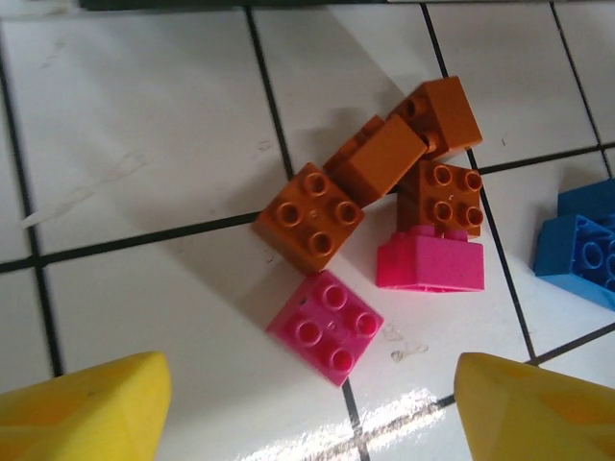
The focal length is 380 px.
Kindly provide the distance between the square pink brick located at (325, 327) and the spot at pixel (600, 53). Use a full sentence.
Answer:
The actual distance between the square pink brick located at (325, 327) and the spot at pixel (600, 53) is close to 26.2 centimeters.
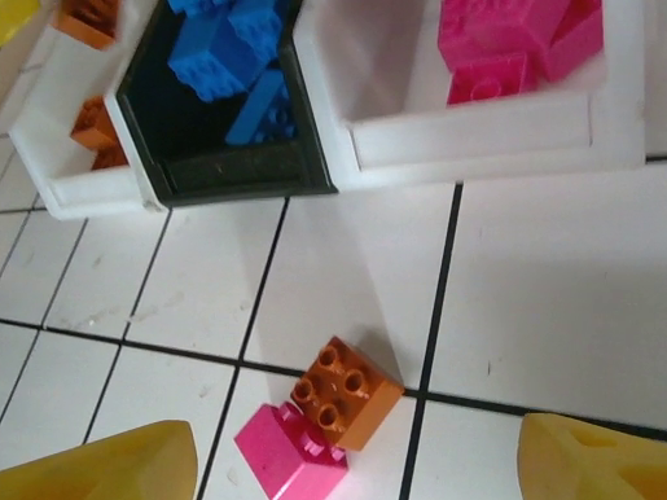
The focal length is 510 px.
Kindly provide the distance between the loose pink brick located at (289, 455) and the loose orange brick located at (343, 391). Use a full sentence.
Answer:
The actual distance between the loose pink brick located at (289, 455) and the loose orange brick located at (343, 391) is close to 3.1 centimeters.
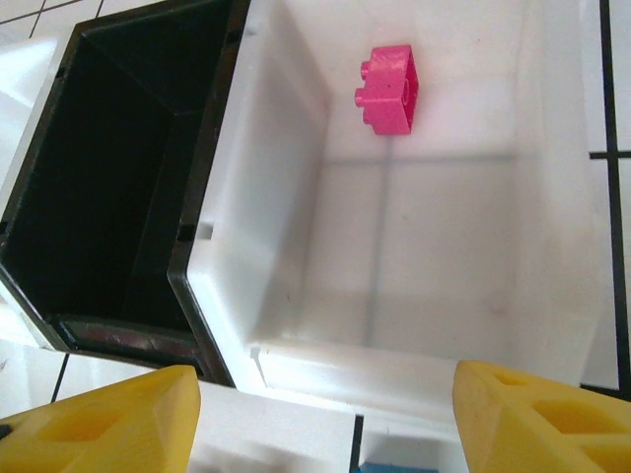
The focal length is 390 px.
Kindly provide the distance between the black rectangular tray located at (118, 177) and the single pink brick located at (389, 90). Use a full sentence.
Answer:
The actual distance between the black rectangular tray located at (118, 177) and the single pink brick located at (389, 90) is close to 16.7 centimeters.
